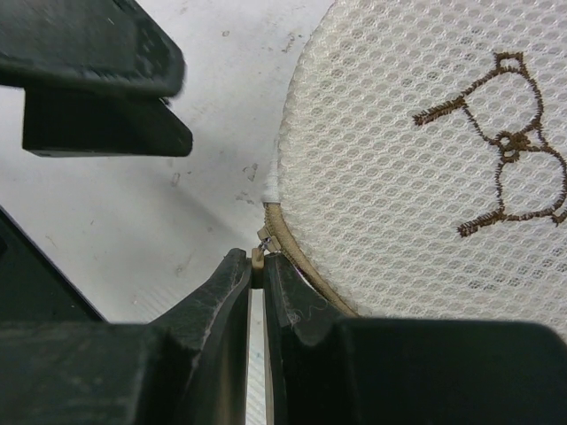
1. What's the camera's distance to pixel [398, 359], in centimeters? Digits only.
3.2
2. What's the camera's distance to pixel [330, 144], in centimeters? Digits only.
14.0
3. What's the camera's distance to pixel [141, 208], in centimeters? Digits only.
28.9
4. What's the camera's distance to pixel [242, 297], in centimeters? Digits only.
10.8
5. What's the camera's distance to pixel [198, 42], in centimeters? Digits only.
34.1
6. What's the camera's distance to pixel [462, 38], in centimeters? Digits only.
14.2
